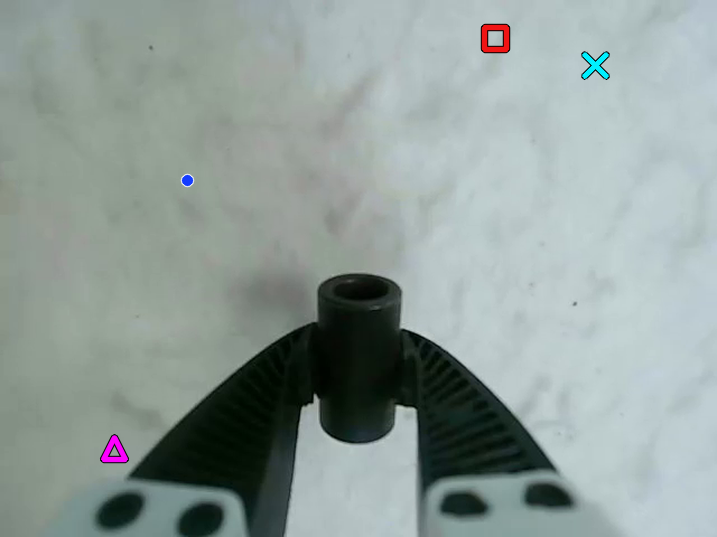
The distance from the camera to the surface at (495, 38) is 14.2cm.
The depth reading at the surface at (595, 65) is 14.6cm.
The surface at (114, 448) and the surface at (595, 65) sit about 17.4cm from each other.
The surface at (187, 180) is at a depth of 13.7cm.
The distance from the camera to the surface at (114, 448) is 14.2cm.
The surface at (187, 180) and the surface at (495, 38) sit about 9.4cm from each other.
